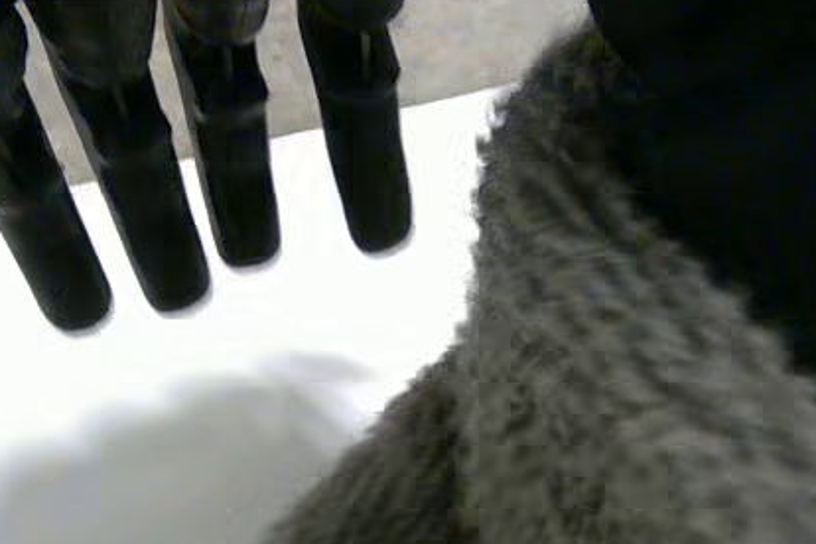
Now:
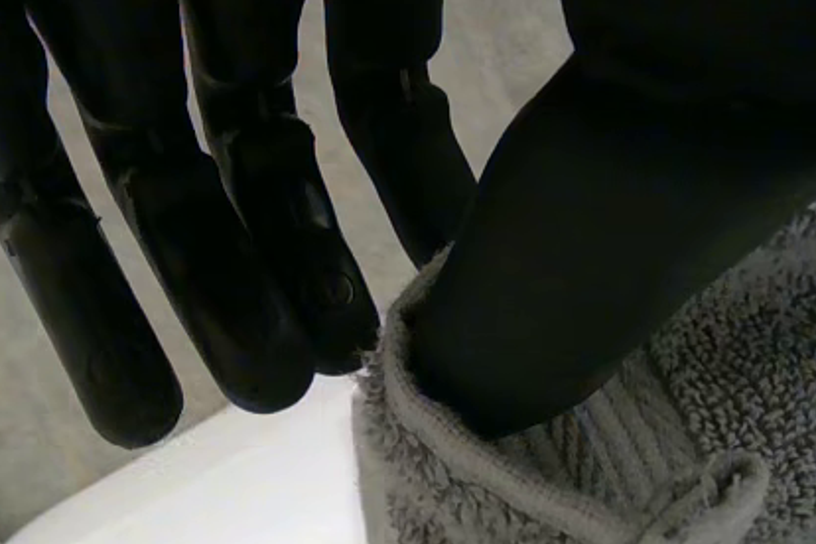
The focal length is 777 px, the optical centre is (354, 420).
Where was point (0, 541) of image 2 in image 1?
out of view
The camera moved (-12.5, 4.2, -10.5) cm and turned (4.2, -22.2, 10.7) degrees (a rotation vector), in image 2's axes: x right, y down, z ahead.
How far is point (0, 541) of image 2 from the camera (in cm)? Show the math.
In image 1: out of view, so can't triangulate
Depth: about 66.8 cm
